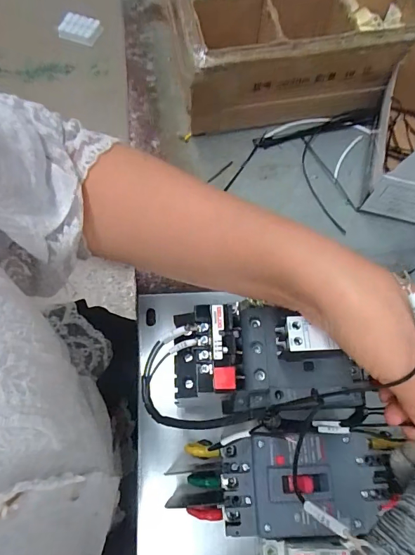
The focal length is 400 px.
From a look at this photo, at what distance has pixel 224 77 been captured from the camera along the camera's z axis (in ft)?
1.474

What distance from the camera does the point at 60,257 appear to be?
0.847ft

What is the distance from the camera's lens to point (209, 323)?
0.292m

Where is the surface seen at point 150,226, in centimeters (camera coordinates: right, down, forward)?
(-3.8, -3.3, 26.9)

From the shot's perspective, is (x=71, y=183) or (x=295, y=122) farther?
(x=295, y=122)

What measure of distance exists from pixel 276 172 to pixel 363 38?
16.5cm

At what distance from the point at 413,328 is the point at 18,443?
21.3 cm

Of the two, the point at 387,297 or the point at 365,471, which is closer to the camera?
the point at 387,297

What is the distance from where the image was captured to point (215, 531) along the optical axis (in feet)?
1.492

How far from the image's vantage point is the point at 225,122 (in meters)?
0.520

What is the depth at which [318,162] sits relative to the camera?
50.9 centimetres

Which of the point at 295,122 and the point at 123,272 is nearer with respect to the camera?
the point at 295,122

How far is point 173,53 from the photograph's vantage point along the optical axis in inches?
22.20

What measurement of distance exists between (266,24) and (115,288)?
809 mm

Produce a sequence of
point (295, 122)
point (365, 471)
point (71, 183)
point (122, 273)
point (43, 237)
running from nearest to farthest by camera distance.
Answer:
point (43, 237)
point (71, 183)
point (365, 471)
point (295, 122)
point (122, 273)

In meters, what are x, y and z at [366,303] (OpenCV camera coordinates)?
(0.086, 0.015, 0.217)

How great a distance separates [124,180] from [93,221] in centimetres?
3.5

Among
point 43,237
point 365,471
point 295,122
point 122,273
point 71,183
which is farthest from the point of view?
point 122,273

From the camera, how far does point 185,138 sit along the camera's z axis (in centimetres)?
52.2

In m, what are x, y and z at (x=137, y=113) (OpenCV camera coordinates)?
(-0.091, -0.211, 0.541)

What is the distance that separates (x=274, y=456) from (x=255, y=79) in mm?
391

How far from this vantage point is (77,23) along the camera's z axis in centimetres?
144.3
